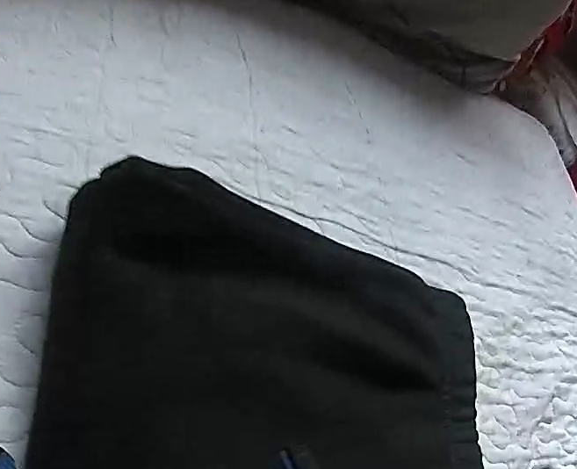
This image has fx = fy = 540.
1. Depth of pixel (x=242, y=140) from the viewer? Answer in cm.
32.8 centimeters.
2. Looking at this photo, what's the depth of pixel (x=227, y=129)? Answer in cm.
32.6 centimeters.
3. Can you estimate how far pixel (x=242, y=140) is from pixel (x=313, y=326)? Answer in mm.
148 millimeters.
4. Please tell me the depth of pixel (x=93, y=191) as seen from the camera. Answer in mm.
215 millimeters.
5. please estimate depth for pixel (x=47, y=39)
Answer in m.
0.296 meters.
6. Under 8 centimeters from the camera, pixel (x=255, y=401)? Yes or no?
No.
